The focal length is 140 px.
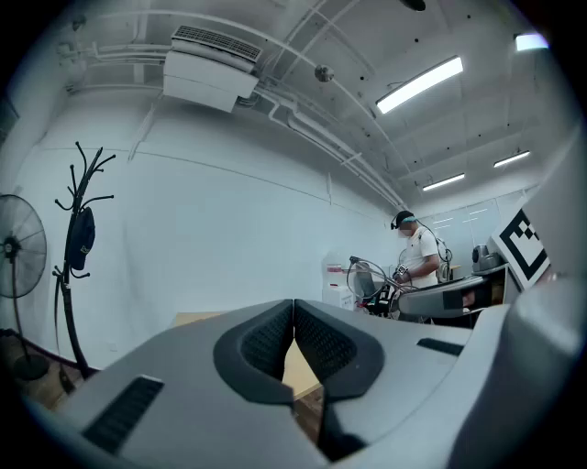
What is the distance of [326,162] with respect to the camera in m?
2.709

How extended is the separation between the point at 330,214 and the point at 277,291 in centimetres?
156.8

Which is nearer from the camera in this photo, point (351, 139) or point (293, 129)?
point (293, 129)

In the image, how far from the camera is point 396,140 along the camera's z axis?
2.808m

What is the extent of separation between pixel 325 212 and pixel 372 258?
1.844m

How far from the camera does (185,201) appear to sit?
3.779 feet

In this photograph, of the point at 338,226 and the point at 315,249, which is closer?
the point at 315,249

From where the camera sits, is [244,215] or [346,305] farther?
[346,305]

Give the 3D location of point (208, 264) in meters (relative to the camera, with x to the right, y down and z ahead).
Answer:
(-0.799, 0.308, 1.179)

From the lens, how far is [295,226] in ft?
6.188

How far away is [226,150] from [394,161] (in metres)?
4.692

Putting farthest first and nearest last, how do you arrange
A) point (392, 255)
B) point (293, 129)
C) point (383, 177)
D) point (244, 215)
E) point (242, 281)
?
point (392, 255) > point (383, 177) > point (293, 129) > point (244, 215) > point (242, 281)

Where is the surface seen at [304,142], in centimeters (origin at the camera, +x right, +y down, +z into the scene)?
(21.3, -177.3, 246.8)

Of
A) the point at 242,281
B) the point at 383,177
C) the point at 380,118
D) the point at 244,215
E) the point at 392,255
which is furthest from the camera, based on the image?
the point at 392,255

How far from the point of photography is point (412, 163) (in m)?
3.463

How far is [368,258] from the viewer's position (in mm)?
2917

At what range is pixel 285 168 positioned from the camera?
6.619 feet

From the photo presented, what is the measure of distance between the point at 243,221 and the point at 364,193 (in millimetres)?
3378

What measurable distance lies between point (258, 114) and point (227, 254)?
7.679 ft

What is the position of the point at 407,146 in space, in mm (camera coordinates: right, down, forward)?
(3211, -2415, 2871)

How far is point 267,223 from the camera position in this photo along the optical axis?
64.54 inches

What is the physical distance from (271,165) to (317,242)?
1.323 metres

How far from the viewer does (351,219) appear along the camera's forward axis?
9.173 feet
